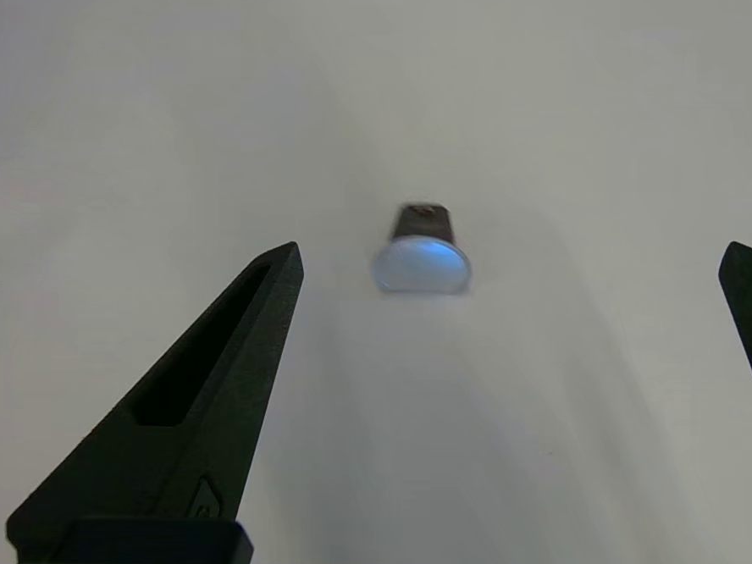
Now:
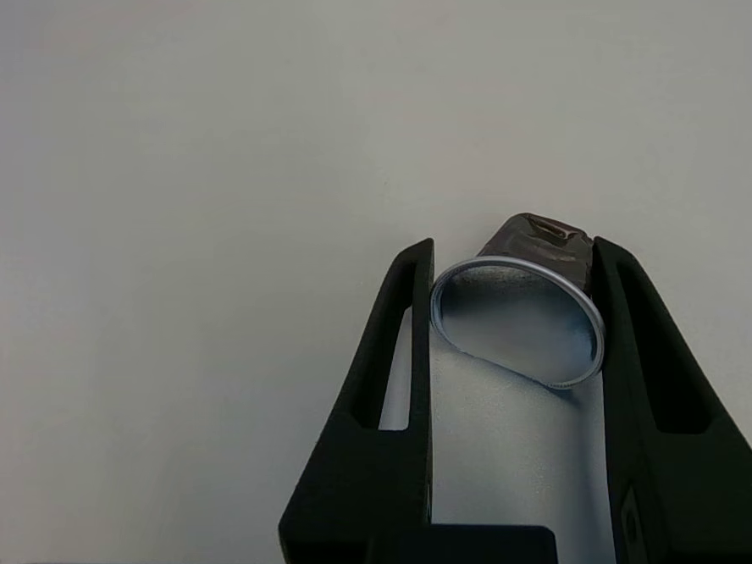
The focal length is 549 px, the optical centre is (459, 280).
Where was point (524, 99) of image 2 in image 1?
[423, 102]
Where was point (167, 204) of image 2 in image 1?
[198, 190]
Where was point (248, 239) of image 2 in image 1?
[249, 211]
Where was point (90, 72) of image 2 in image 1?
[135, 97]
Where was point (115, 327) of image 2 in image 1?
[180, 268]
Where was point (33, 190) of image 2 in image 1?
[117, 185]
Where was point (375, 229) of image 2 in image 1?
[325, 201]
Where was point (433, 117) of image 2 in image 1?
[361, 120]
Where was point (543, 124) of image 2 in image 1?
[434, 121]
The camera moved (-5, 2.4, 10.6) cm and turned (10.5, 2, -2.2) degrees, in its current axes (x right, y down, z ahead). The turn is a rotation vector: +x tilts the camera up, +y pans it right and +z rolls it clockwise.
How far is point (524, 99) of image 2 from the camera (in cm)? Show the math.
Same point in image 1: (423, 102)
Lens distortion: small
Without the rotation = (423, 102) rotated by (-10.5, -2, 2.2) degrees = (410, 206)
Parallax in x = 410 - 524 = -114 px
Pixels from centre = 410 - 459 = -49 px
Depth = (focal length * move right - pixels from centre * move ahead) / parallax = (549 * (-5) - (-49) * 10.6) / (-114) = (-2745 - (-519.4)) / (-114) = -2225.6 / (-114) = 19.5 cm
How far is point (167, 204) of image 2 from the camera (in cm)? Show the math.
Same point in image 1: (198, 190)
Lens distortion: small
Without the rotation = (198, 190) rotated by (-10.5, -2, 2.2) degrees = (180, 280)
Parallax in y = 280 - 204 = 76 px
Pixels from centre = 280 - 280 = 0 px
Depth = (focal length * move down - pixels from centre * move ahead) / parallax = (549 * 2.4 - 0 * 10.6) / 76 = (1317.6 - 0) / 76 = 1317.6 / 76 = 17.3 cm
